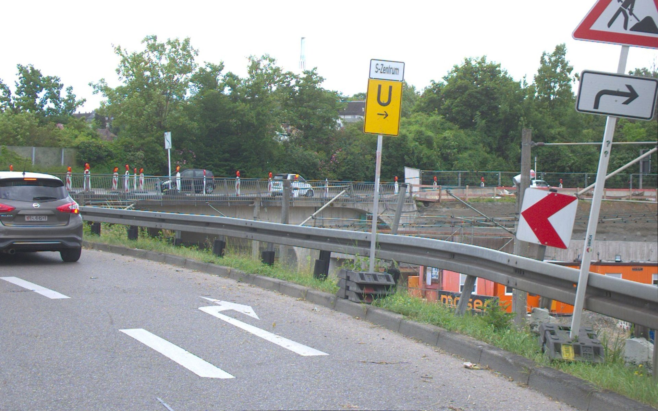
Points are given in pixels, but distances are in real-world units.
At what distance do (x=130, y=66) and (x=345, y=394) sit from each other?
72.8m

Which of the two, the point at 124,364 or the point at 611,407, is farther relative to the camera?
the point at 124,364

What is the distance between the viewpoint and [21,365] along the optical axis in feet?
30.9

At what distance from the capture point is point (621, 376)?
8.05 meters

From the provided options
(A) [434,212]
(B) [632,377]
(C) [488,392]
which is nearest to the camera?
(B) [632,377]

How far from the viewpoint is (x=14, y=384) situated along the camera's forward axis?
8626 mm

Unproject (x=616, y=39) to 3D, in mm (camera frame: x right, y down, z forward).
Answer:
(2146, -1194, 8693)

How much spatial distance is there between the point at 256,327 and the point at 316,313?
1315mm

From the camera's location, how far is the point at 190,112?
261ft

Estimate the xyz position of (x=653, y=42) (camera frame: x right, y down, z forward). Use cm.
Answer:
(242, -116, 868)

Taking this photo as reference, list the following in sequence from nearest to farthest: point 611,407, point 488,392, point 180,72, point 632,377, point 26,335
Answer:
point 611,407 → point 632,377 → point 488,392 → point 26,335 → point 180,72

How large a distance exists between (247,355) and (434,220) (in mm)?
60823

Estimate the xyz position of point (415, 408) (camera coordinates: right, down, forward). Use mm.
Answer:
(589, 1360, 7757)

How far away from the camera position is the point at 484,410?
772 cm

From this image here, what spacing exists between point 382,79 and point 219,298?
356cm

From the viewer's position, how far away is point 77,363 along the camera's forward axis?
378 inches

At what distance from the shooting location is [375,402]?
8017mm

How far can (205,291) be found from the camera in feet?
50.8

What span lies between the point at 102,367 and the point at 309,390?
1.92 meters

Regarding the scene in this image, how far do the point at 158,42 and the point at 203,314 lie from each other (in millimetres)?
68502

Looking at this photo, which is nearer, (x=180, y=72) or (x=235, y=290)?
(x=235, y=290)

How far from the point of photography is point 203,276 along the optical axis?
17587mm

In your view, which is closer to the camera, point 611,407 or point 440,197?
point 611,407
